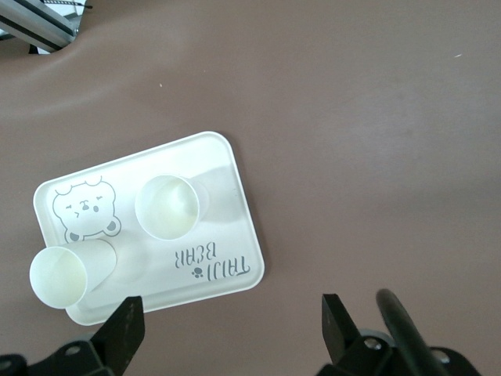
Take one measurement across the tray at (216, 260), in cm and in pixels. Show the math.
Physical size ≈ 22.2 cm
Edges: (127, 157), (169, 306)
Size in pixels = √((169 - 127)² + (306 - 157)²) = 155 px
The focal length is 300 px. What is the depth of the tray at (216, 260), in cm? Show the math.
Distance = focal length × physical size / size in pixels = 300 × 22.2 / 155 = 43.0 cm
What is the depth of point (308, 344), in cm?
41.7
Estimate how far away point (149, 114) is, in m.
0.424
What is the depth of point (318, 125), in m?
0.397
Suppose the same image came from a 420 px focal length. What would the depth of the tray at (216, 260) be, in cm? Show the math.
Distance = focal length × physical size / size in pixels = 420 × 22.2 / 155 = 60.2 cm
